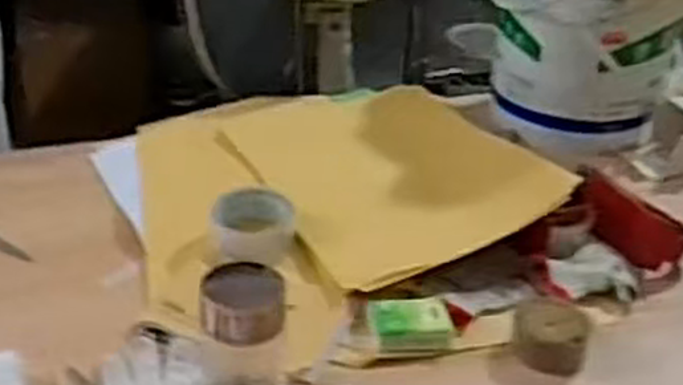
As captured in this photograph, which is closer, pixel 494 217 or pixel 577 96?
pixel 494 217

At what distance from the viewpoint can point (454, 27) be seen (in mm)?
2778

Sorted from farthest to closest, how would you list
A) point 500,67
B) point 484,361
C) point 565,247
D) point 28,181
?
point 500,67 > point 28,181 > point 565,247 > point 484,361

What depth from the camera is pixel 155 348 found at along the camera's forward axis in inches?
38.24

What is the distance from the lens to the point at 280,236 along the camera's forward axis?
109.1 centimetres

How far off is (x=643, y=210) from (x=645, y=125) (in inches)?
8.81

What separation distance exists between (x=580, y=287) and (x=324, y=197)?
0.31m

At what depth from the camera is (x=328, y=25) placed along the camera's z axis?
1486 mm

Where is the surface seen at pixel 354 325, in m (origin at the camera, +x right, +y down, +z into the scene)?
(0.013, 0.130, 1.011)

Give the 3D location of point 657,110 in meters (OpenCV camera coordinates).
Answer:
(0.393, -0.101, 1.341)

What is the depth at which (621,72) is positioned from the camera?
130.0 centimetres

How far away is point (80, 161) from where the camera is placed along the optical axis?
1.29 metres

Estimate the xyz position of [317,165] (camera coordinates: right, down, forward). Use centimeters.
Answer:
(-2.9, -3.3, 125.0)

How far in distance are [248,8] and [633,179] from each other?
1.886 feet

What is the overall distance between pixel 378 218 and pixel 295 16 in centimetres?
42.6

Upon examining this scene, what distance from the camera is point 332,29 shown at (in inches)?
58.66

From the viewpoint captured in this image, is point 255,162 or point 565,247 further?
point 255,162

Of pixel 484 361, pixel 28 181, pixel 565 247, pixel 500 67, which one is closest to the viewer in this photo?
pixel 484 361

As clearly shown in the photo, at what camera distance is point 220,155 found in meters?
1.26

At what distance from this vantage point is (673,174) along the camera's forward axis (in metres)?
1.34

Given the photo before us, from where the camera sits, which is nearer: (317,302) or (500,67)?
(317,302)

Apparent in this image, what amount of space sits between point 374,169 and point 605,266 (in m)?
0.29

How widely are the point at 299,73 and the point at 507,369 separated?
69.6 centimetres
